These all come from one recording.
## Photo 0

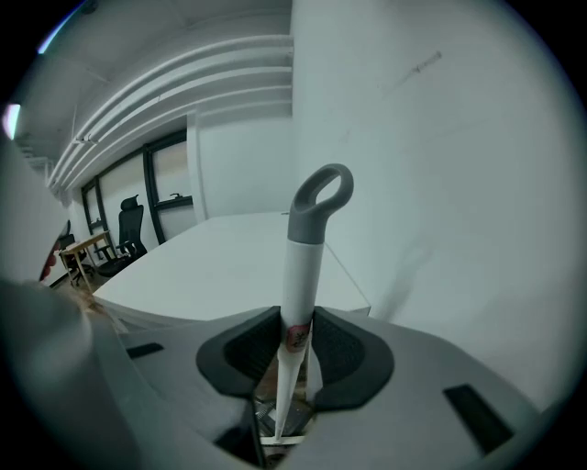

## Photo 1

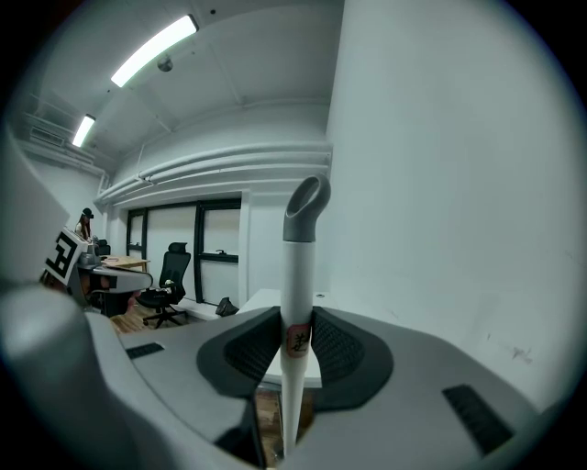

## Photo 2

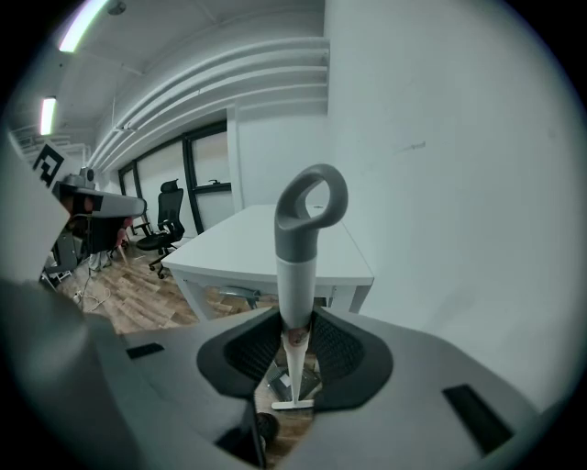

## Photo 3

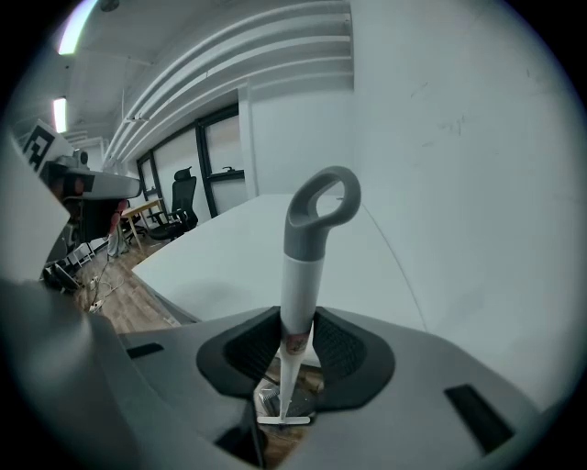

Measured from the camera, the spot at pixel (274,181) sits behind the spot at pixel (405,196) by 1118 millimeters.
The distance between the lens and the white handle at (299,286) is 78 millimeters.
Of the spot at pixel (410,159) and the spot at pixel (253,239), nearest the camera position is the spot at pixel (410,159).
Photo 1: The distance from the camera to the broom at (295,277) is 87 millimeters.
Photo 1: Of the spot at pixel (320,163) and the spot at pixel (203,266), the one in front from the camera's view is the spot at pixel (320,163).
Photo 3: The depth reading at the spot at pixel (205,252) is 300 millimeters.
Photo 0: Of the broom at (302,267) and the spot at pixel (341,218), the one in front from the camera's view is the broom at (302,267).
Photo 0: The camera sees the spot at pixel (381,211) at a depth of 142 millimeters.
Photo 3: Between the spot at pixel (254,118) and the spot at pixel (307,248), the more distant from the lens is the spot at pixel (254,118).
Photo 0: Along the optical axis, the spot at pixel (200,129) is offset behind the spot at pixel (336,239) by 724 millimeters.
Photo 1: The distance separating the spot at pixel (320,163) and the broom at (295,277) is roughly 1554 millimeters.
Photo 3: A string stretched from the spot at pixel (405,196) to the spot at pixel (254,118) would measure 1498 millimeters.
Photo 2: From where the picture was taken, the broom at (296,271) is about 76 millimeters away.
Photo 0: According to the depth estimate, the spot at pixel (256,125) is 1066 millimeters from the camera.
